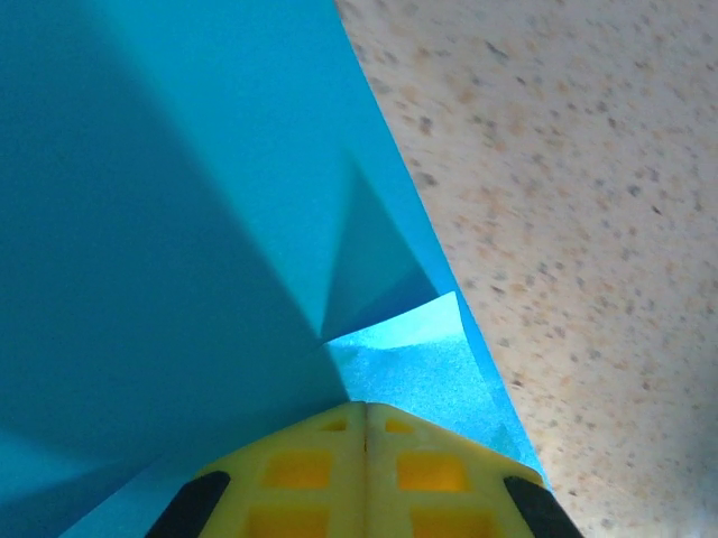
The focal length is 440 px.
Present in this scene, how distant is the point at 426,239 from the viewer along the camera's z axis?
0.10 meters

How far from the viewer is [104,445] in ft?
0.24

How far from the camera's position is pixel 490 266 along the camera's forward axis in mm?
106

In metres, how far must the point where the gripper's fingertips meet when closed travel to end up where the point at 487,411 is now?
0.03

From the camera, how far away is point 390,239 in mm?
92

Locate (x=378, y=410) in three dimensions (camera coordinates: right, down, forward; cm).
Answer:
(0.4, 2.8, 8.5)

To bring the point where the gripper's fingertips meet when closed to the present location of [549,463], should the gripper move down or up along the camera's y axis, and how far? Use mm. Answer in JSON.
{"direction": "down", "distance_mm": 20}

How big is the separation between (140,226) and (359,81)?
0.05 m

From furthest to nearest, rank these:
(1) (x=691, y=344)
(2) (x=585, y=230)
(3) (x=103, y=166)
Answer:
(1) (x=691, y=344) → (2) (x=585, y=230) → (3) (x=103, y=166)

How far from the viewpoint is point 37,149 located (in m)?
0.07

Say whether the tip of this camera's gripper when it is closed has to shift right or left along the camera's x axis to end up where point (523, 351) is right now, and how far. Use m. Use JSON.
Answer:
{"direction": "right", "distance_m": 0.041}

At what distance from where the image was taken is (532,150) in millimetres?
108

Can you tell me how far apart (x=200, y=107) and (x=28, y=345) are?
0.156ft

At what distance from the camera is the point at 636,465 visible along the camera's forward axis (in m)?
0.14

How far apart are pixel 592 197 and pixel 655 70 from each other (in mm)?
43

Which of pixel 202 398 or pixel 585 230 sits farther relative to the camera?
pixel 585 230

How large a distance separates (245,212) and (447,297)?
4.7cm

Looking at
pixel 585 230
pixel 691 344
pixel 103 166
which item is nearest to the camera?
pixel 103 166

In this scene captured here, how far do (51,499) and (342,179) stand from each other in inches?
2.95

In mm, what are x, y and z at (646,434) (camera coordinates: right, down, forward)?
(92, 53, 138)

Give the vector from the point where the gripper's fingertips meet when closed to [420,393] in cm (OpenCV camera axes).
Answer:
(1.3, -0.6, 0.5)

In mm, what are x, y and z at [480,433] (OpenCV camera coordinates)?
(30, 40, 107)

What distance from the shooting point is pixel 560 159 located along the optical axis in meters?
0.11

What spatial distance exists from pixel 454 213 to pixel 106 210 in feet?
0.23

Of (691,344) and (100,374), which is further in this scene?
(691,344)

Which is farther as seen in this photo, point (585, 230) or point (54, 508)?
point (585, 230)

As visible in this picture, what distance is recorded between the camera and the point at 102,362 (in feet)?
0.24
